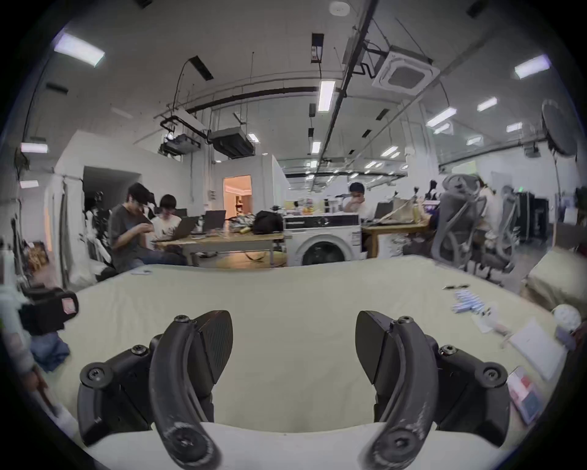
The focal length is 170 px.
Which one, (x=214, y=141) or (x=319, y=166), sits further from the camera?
(x=319, y=166)

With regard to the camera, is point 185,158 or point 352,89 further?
point 185,158

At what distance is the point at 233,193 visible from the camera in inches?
242.76

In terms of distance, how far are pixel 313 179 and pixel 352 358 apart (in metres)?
8.007

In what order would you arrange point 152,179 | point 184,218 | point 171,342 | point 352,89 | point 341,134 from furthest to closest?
1. point 341,134
2. point 352,89
3. point 152,179
4. point 184,218
5. point 171,342

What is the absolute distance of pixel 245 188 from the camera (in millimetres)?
6154

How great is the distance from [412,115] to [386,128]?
1.438 meters

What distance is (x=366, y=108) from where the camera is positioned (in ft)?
17.666

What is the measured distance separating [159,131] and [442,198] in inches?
271.85

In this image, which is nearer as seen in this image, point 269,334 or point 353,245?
point 269,334

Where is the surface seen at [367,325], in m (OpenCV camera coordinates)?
(0.037, 0.046, 0.076)

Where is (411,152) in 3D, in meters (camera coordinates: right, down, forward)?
(4.336, -3.034, 4.928)

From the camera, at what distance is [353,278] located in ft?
2.421

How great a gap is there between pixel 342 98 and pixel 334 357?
4.579 m

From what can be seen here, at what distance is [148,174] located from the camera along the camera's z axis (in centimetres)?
363.1

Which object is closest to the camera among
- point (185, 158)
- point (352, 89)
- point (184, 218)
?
point (184, 218)

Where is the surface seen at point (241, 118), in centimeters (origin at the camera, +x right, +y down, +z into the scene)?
(-202.8, -456.1, 565.1)

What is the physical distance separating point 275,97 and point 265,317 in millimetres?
6647

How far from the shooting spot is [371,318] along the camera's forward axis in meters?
0.072

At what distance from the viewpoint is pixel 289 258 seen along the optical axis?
4.344ft

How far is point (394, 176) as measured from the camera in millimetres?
6663

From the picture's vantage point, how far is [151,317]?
409 mm

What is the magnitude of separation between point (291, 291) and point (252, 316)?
0.211 metres
